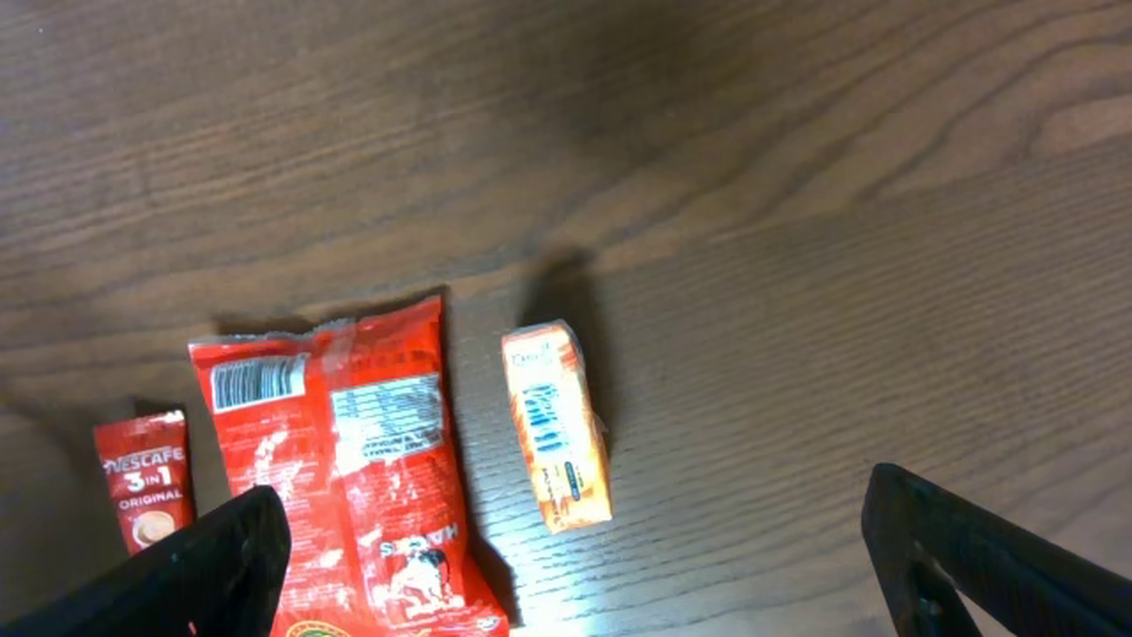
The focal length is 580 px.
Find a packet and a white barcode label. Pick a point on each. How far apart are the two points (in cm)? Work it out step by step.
Packet: at (144, 443), depth ≈ 25.9 cm
White barcode label: at (253, 381), depth ≈ 23.5 cm
Difference across the image ≈ 7.0 cm
Depth difference = 25.9 − 23.5 = 2.4 cm
Distance = √(difference across the image² + depth difference²) = √(7.0² + 2.4²) = 7.4 cm
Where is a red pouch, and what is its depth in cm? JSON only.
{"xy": [324, 399], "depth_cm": 23.2}
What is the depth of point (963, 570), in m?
0.072
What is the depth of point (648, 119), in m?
0.258
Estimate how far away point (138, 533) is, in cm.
25.5
